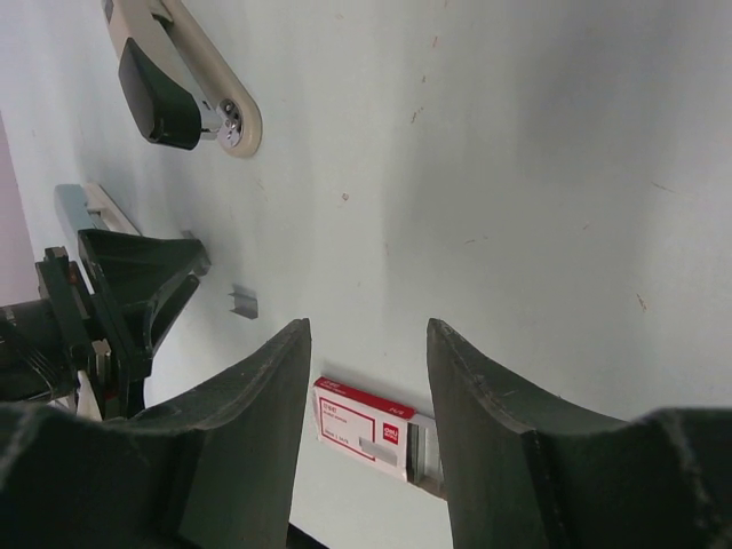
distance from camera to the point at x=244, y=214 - 11 inches.
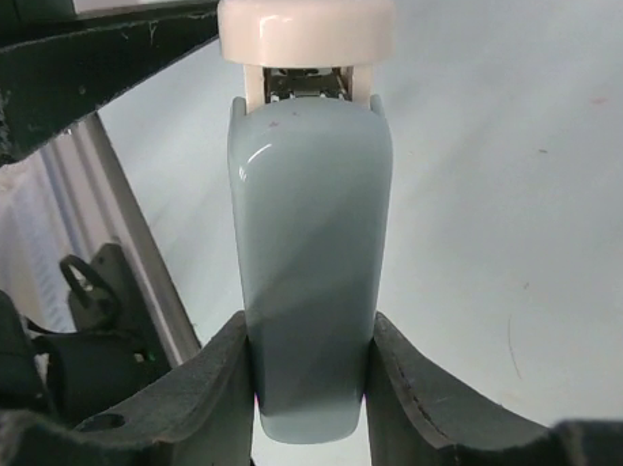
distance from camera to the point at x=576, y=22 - 9 inches.
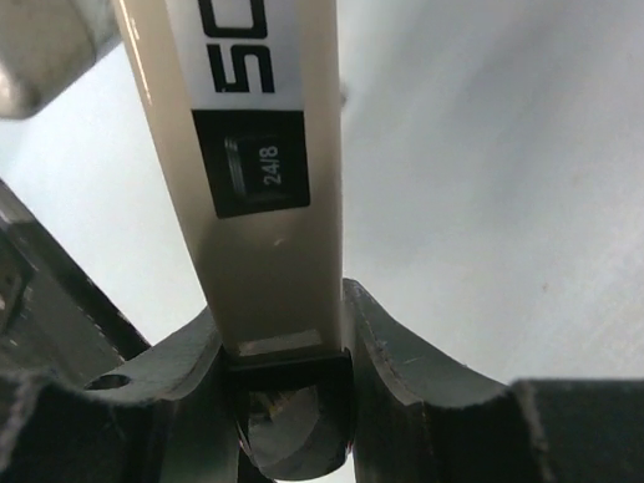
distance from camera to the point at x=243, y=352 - 4 inches.
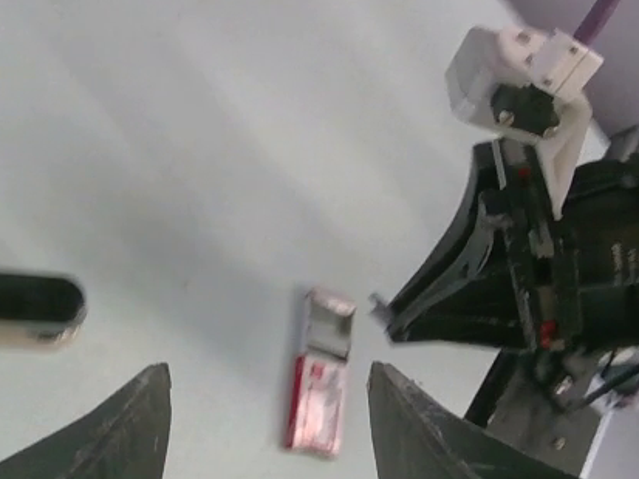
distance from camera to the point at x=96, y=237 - 14 inches.
